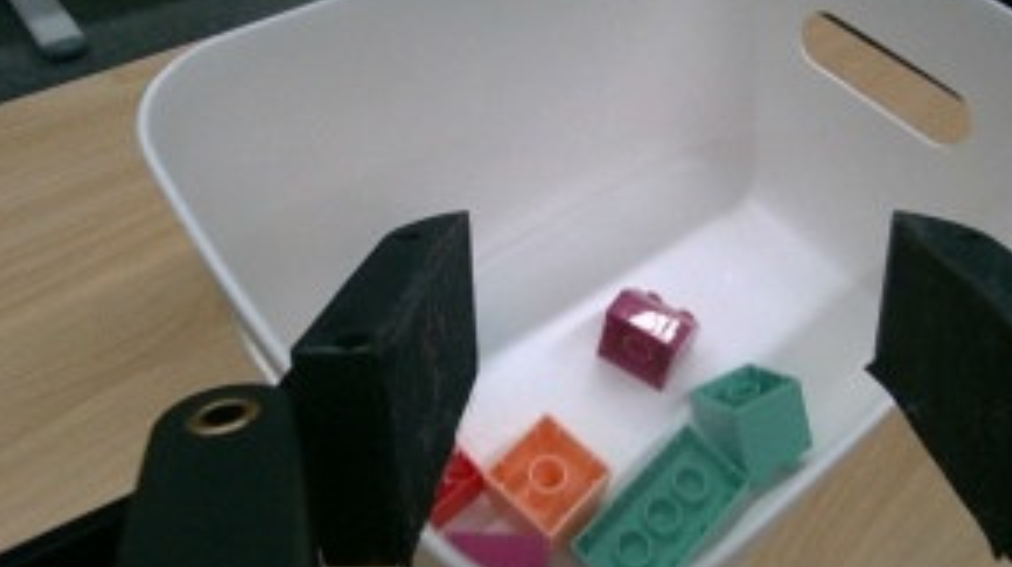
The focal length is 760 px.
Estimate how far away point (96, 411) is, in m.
0.28
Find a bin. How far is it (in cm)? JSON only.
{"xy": [390, 103], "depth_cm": 25.7}
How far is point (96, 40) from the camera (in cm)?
137.7
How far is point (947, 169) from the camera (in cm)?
30.8
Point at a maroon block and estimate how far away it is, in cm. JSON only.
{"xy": [646, 330], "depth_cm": 29.8}
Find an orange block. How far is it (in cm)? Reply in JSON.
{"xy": [548, 474], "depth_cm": 26.2}
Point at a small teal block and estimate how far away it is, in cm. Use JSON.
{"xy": [754, 411], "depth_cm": 27.6}
